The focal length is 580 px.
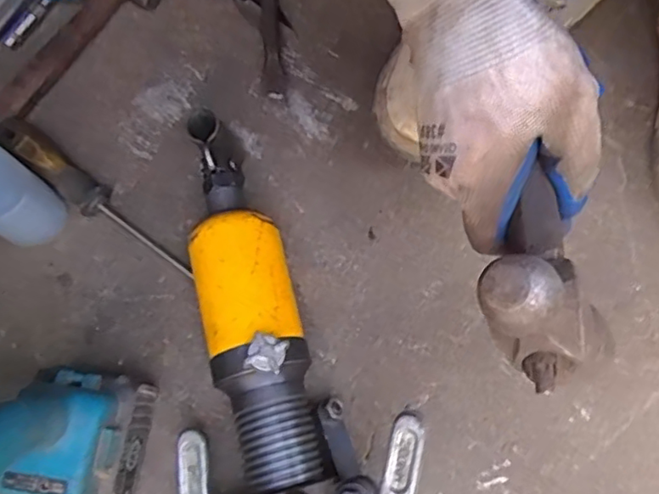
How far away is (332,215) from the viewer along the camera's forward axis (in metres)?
0.51

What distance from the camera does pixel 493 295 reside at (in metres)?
0.22

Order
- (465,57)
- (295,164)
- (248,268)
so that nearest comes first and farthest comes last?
1. (465,57)
2. (248,268)
3. (295,164)

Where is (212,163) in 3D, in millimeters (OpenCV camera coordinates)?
(-89, -63, 460)

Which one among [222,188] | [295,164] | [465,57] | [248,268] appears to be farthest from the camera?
[295,164]

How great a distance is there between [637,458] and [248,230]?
35.2 centimetres

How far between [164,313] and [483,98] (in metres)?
0.34

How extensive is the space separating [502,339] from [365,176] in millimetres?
285

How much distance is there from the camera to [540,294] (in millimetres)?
217

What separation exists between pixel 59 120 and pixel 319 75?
231mm

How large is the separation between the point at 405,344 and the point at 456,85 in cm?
26.4

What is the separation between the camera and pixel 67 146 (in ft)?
1.72

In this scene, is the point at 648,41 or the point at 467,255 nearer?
the point at 467,255

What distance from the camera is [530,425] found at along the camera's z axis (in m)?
0.45

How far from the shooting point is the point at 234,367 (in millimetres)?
393

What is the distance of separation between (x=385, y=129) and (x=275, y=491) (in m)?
0.30

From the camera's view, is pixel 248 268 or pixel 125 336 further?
pixel 125 336

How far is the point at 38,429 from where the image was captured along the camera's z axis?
33.9cm

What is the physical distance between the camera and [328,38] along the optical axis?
55.4 cm

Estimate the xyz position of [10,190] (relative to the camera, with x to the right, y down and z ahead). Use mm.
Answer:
(-231, -39, 442)

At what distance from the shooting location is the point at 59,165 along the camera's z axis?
50.0 cm

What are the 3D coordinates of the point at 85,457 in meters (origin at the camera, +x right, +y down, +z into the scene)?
(-0.158, 0.138, 0.376)

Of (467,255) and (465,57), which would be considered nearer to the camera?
(465,57)
